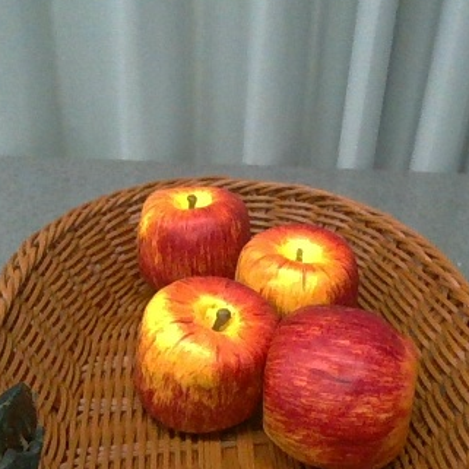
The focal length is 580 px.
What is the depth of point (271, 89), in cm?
60.5
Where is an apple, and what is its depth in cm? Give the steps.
Position in the image: (342, 371)
Edges: (265, 377), (412, 400)
Span in the image = √((412 - 265)² + (400 - 377)²) = 149 px
True span ≈ 5.9 cm
Depth = focal length · true span / span in the image = 580 · 5.9 / 149 = 23.0 cm
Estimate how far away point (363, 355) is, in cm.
22.6
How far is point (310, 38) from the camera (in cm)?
60.0
